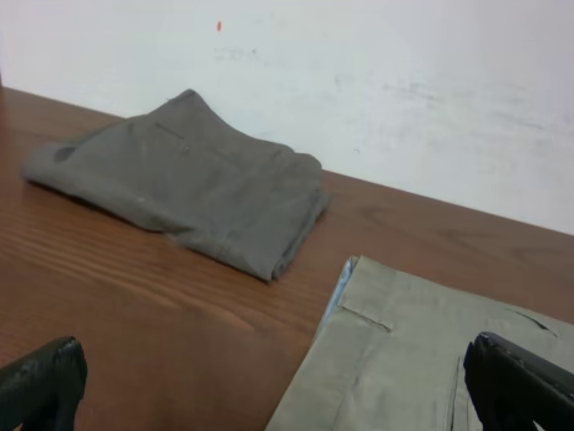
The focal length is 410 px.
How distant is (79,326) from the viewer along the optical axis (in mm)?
287

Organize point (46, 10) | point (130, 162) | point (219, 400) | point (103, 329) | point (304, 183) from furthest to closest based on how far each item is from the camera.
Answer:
point (46, 10)
point (304, 183)
point (130, 162)
point (103, 329)
point (219, 400)

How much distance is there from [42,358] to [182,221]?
0.31m

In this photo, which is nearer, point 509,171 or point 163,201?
point 163,201

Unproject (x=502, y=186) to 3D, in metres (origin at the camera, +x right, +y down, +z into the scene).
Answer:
(0.306, -0.042, 0.582)

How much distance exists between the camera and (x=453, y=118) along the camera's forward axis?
0.55 m

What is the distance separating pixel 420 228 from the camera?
0.52m

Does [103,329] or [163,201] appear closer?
[103,329]

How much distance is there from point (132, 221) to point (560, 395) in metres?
0.38

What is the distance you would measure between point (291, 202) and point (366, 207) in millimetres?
144

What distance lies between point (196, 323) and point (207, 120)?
12.49 inches

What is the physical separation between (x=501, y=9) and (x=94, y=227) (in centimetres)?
51.6

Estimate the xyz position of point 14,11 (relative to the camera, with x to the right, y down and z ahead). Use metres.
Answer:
(-0.392, -0.293, 0.564)

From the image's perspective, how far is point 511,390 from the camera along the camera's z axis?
0.263 ft

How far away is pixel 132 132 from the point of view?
475 mm

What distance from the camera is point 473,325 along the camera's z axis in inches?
15.09

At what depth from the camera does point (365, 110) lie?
559 mm

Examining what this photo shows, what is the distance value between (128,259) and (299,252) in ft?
0.55

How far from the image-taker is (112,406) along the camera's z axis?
244 millimetres

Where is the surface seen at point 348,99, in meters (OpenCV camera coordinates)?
(0.083, -0.159, 0.555)

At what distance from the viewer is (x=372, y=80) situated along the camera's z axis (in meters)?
0.54

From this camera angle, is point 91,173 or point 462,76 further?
point 462,76

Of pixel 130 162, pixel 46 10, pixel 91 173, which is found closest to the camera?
pixel 91 173
